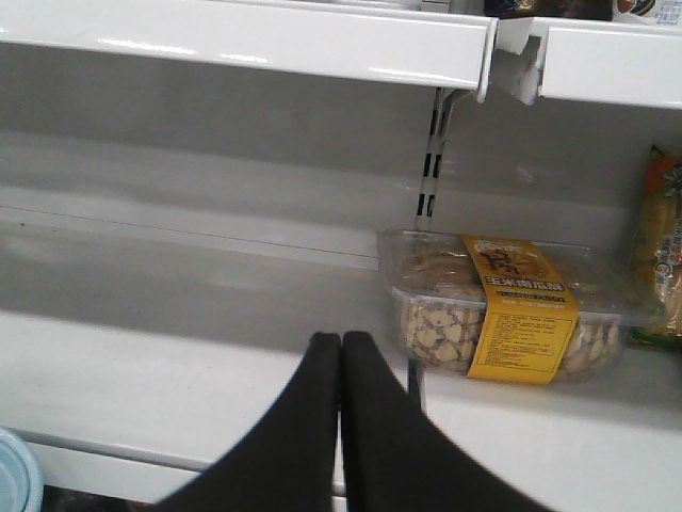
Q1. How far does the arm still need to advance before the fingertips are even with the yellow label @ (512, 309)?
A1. around 27 cm

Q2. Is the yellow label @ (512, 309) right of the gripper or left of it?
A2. right

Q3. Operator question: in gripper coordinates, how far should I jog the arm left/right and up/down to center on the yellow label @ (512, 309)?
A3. right by 14 cm, down by 14 cm

